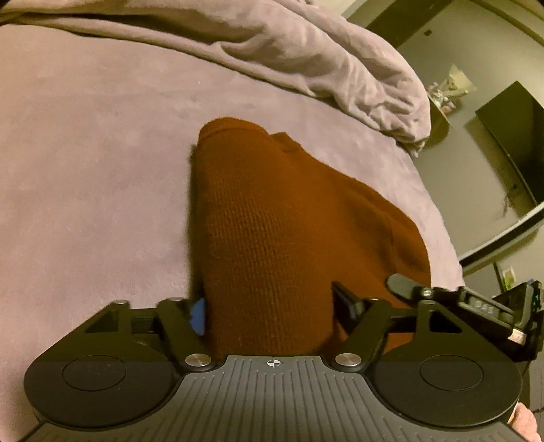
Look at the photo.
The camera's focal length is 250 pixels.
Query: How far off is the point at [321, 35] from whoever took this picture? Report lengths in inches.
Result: It's 14.0 inches away.
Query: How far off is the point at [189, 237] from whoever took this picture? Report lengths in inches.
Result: It's 6.3 inches away.
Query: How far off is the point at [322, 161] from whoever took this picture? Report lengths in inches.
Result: It's 12.1 inches away.
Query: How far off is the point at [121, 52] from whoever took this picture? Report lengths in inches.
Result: It's 8.1 inches away.
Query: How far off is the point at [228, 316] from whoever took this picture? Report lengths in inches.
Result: It's 4.3 inches away.
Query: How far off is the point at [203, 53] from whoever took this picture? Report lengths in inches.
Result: It's 10.9 inches away.
